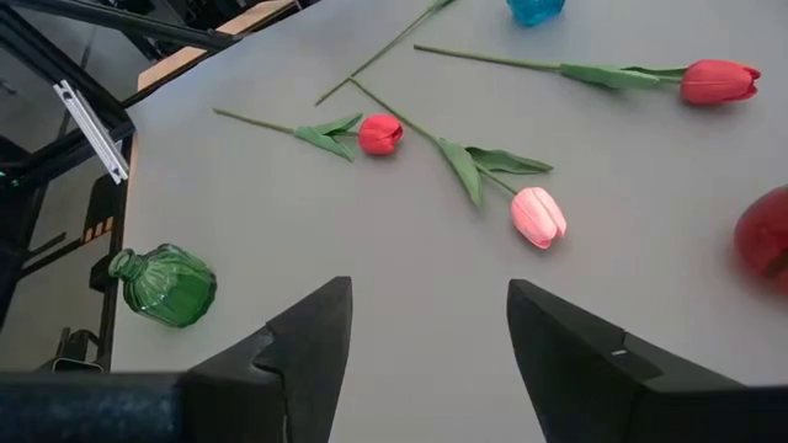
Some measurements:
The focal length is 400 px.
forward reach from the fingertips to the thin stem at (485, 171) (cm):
24.1
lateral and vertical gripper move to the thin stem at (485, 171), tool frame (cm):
6.6 to the right and 2.2 down
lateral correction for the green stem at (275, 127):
left
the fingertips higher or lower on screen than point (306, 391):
higher
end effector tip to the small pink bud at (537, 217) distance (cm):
20.0
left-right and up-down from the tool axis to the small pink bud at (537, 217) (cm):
9.1 to the right and 4.0 down
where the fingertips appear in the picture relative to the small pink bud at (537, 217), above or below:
below
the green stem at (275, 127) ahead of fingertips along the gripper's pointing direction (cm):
40.5
